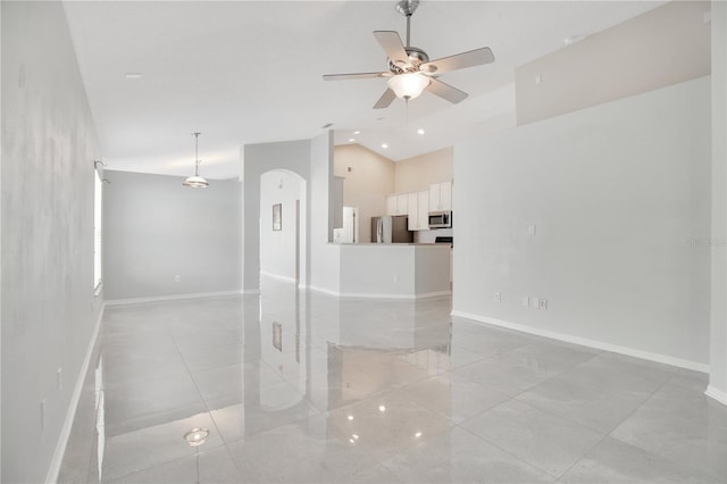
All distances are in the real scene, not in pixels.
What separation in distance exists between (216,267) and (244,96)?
12.3 feet

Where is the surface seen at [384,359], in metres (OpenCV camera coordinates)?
(0.20, 1.12, 3.61)

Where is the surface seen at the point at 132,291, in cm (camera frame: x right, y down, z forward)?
(-407, 87, 664)

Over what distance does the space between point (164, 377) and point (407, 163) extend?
8803 millimetres

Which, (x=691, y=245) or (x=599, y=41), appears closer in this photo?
(x=691, y=245)

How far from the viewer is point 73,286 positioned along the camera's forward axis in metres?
2.80

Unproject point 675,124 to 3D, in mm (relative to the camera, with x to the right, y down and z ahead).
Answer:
(2831, -1068, 3428)

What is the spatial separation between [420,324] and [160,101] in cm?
454

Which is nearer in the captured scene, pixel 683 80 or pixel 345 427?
pixel 345 427

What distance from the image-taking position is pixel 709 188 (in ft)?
10.6

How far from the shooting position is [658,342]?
3.56 m

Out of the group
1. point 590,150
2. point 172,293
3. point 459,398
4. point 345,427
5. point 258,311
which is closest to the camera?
point 345,427

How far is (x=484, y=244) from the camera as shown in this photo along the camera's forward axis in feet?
17.0

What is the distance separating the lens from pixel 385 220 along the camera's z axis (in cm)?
990

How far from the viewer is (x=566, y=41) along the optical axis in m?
4.40

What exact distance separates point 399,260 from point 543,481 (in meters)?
5.49

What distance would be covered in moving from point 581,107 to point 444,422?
408 cm

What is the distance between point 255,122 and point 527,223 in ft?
14.9

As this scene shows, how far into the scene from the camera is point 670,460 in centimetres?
198

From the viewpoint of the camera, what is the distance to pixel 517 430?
229 centimetres

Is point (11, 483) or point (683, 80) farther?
point (683, 80)

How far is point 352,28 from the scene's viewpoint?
3.67 m

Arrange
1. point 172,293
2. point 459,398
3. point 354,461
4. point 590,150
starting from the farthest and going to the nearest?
point 172,293, point 590,150, point 459,398, point 354,461
